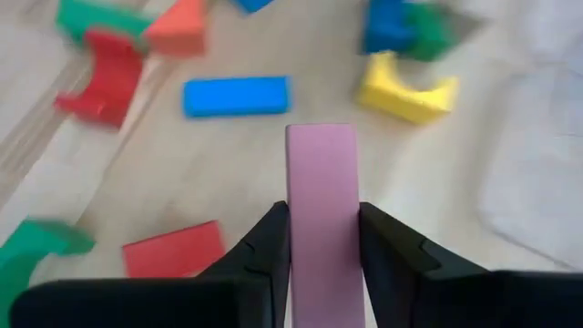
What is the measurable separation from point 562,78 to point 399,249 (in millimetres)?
304

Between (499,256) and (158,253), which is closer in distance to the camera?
(158,253)

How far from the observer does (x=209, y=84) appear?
211 mm

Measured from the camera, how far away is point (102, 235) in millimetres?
193

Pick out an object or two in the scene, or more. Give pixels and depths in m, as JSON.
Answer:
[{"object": "pink block", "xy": [321, 197], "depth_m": 0.096}]

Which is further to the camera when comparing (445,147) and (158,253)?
(445,147)

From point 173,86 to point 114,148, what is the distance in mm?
61

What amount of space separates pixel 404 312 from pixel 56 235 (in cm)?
19.1

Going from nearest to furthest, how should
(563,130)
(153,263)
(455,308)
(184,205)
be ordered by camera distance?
(455,308), (153,263), (184,205), (563,130)

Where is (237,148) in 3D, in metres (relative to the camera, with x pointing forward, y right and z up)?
(0.216, -0.041, 0.011)

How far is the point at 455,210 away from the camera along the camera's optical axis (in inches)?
8.77

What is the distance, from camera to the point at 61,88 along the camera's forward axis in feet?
0.698

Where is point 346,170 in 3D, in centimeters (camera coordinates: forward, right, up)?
(9.8, 1.7, -0.2)

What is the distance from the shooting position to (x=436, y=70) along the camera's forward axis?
0.823ft

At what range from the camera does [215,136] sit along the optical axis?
217mm

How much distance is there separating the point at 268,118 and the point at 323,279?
15.3 cm

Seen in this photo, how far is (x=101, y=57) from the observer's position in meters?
0.204

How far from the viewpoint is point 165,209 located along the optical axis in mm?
201
